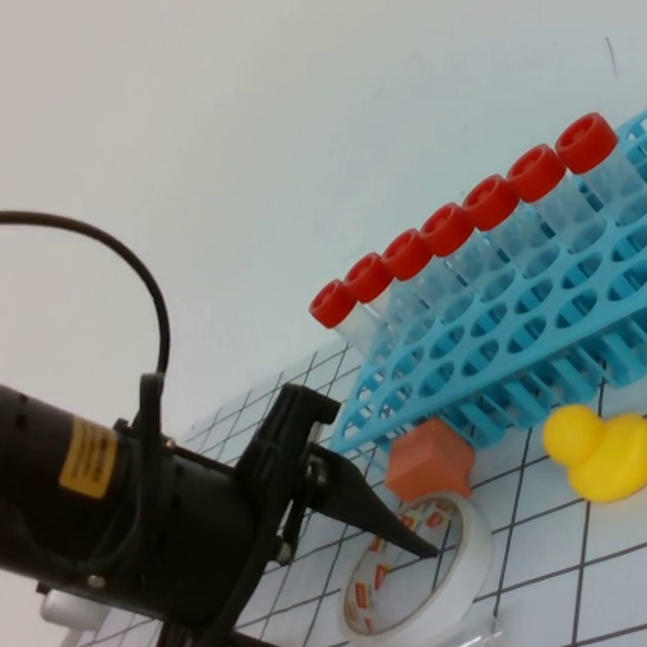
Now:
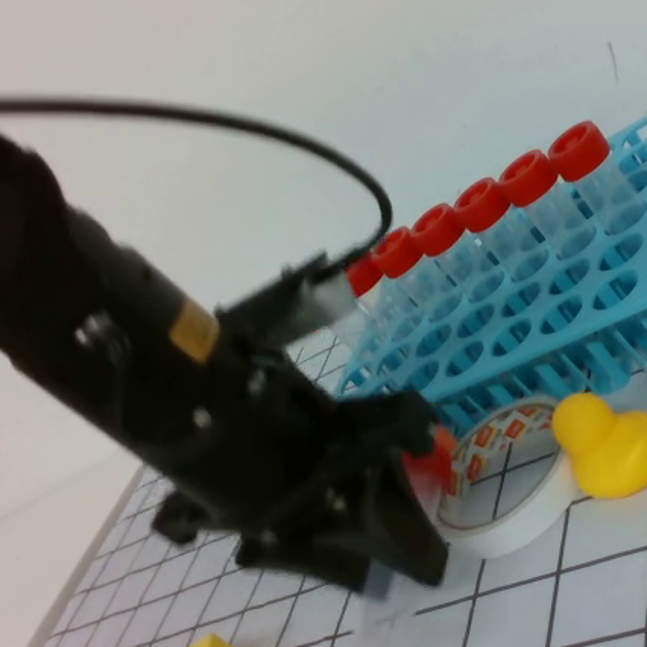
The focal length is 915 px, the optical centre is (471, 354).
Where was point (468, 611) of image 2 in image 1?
[493, 608]
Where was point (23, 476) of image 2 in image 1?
hidden
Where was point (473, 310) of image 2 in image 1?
[485, 309]
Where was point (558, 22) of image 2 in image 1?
[559, 16]
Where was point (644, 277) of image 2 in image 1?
out of view
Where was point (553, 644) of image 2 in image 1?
[578, 638]
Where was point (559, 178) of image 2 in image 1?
[568, 171]
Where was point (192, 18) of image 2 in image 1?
[194, 31]
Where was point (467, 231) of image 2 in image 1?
[476, 230]
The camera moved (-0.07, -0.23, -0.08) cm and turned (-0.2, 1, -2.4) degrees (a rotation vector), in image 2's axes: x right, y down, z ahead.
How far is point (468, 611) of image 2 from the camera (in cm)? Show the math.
In image 1: (493, 608)
Lens distortion: small
Without the rotation = (493, 608) rotated by (0.2, -1, 2.4) degrees = (466, 605)
Disparity in y = 605 - 611 = -6 px, too small to triangulate
Estimated depth ≈ 40.8 cm
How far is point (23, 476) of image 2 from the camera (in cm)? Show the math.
In image 1: hidden, so can't triangulate
Estimated depth ≈ 98.6 cm
